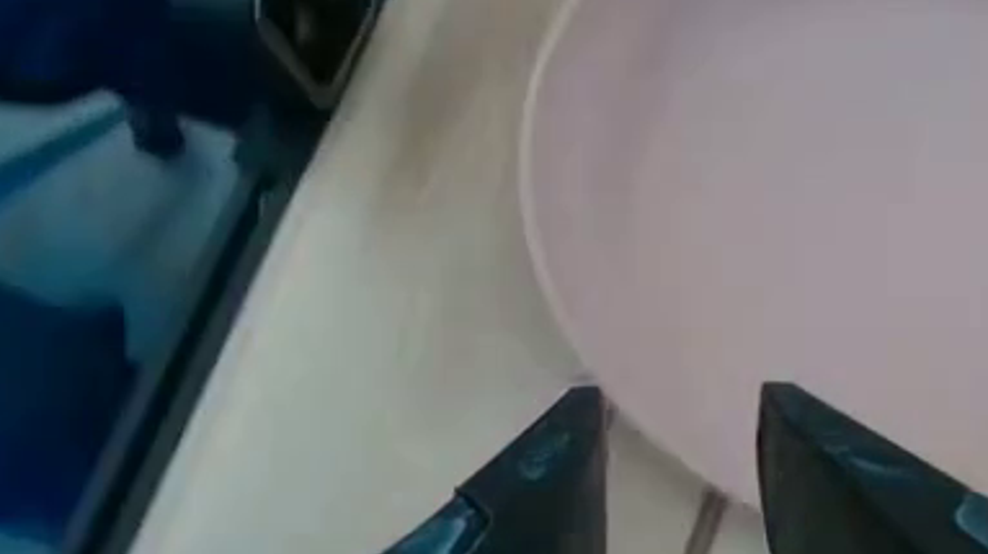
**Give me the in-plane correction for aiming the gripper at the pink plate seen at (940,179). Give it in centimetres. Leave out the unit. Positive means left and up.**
-8.4, +0.5

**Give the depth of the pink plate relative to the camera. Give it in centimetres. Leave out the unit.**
22.8

